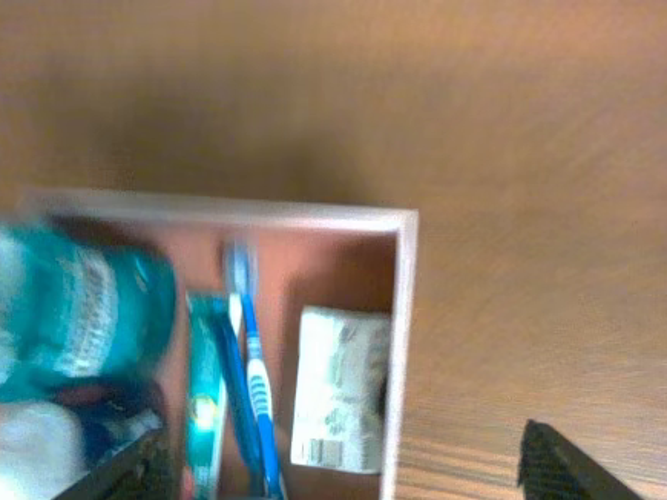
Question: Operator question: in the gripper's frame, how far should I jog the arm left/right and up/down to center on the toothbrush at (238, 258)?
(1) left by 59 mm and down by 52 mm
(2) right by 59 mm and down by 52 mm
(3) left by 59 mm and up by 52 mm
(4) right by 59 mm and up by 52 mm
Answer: (1) left by 59 mm and down by 52 mm

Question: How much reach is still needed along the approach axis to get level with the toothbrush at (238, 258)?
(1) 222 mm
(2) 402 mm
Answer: (1) 222 mm

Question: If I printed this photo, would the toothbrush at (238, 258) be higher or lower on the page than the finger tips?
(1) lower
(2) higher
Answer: (2) higher

